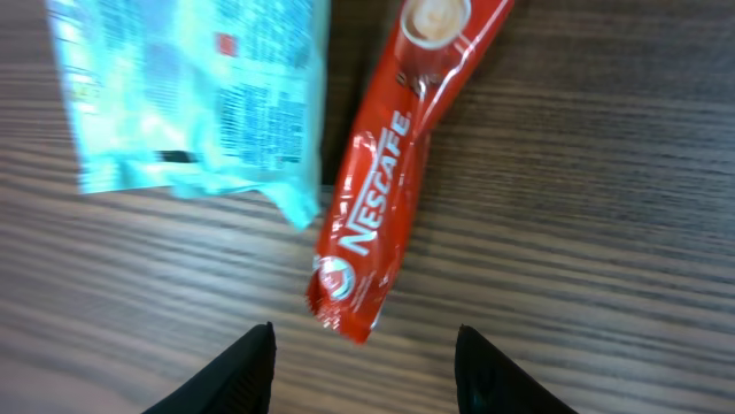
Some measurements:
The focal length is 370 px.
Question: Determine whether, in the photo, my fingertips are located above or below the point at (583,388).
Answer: above

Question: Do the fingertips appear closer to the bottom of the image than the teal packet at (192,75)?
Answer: yes

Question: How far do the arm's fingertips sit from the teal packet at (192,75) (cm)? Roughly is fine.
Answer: 8cm

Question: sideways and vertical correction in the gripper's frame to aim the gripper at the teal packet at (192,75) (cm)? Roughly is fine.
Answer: 5cm to the left / 6cm up

